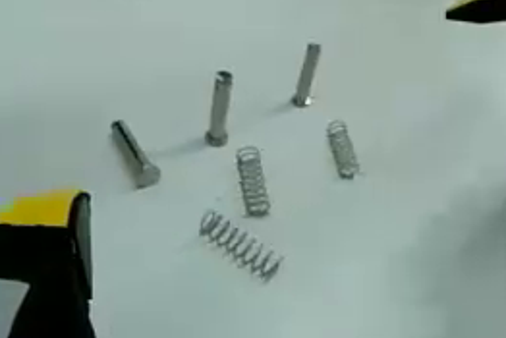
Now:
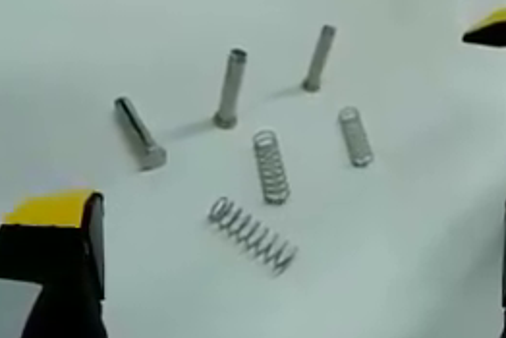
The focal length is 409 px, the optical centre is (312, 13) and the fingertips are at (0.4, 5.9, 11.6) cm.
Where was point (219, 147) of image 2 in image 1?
[211, 164]
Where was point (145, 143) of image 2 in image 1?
[140, 163]
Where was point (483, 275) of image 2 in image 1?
[473, 278]
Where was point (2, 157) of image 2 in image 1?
[0, 180]
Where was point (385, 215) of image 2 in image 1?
[372, 224]
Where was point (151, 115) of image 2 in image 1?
[144, 136]
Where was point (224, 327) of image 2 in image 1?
[215, 336]
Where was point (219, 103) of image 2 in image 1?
[209, 122]
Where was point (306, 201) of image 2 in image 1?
[293, 214]
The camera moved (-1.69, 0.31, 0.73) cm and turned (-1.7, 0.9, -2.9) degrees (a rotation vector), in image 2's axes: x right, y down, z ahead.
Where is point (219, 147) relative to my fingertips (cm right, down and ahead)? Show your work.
Match in image 1: (211, 164)
Lens distortion: too large to triangulate
Depth ≈ 25.3 cm
Right of the camera ≈ -6.1 cm
Down from the camera ≈ 8.8 cm
From the fingertips = (right, down, depth) − fingertips = (-6.1, 8.8, 25.3) − (0.4, 5.9, 11.6) = (-6.5, 2.9, 13.7) cm
Between the fingers? no
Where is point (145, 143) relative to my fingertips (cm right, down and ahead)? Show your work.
Match in image 1: (140, 163)
Lens distortion: too large to triangulate
Depth ≈ 22.3 cm
Right of the camera ≈ -10.0 cm
Down from the camera ≈ 7.8 cm
From the fingertips = (right, down, depth) − fingertips = (-10.0, 7.8, 22.3) − (0.4, 5.9, 11.6) = (-10.4, 1.9, 10.7) cm
Between the fingers? no
